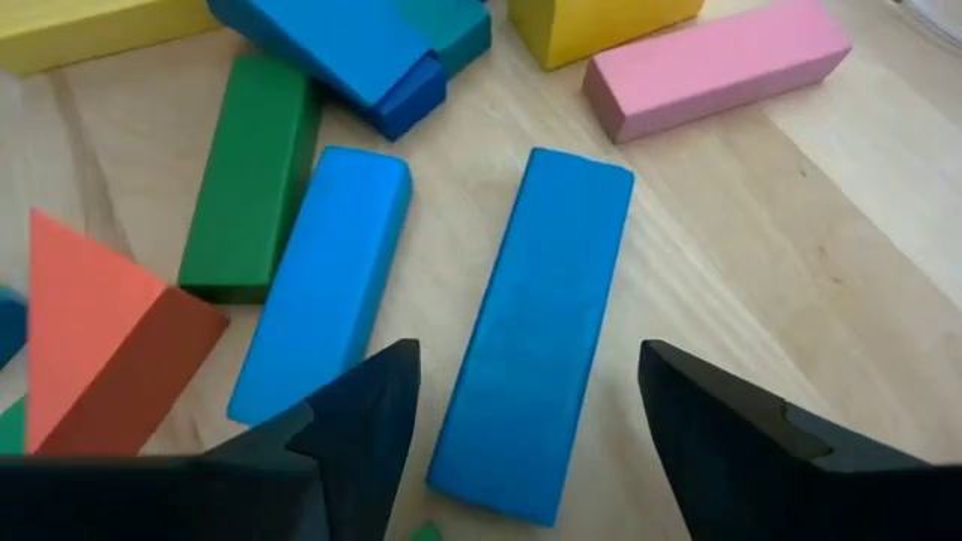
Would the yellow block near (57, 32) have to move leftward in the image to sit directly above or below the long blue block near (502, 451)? no
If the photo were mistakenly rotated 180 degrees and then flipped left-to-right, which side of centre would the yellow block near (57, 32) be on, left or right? left
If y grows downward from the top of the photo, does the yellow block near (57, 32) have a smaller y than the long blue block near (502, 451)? yes
